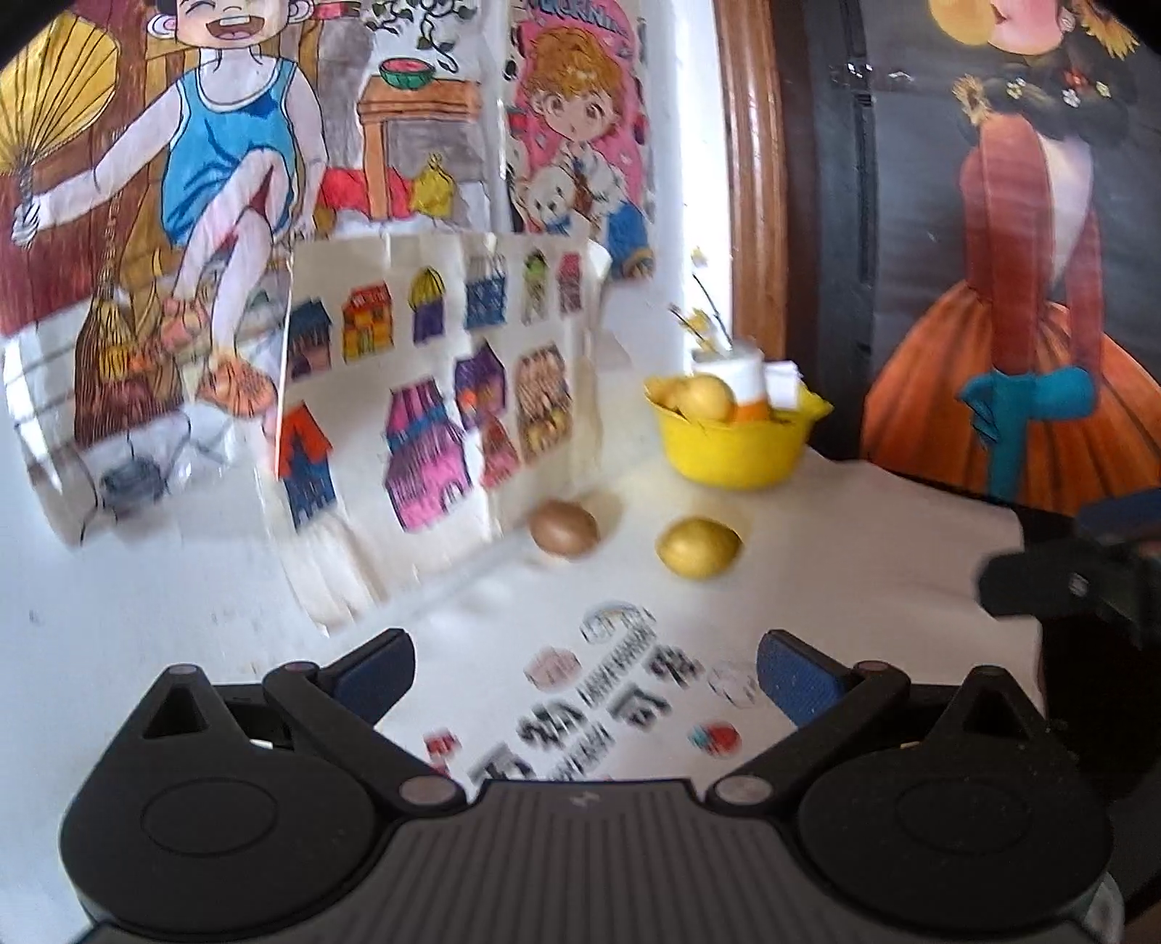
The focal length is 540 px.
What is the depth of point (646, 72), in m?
0.50
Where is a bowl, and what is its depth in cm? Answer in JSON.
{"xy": [744, 457], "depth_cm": 55.5}
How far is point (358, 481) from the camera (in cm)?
36.0
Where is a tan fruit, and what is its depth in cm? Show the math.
Position in the image: (699, 549)
Edge pixels: (668, 528), (728, 568)
Size in pixels = sqrt((728 - 668)**2 + (568 - 528)**2) = 72 px
True size ~ 6.2 cm
Distance from the camera = focal length * true size / size in pixels = 540 * 6.2 / 72 = 46.5 cm
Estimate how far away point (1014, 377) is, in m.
0.64
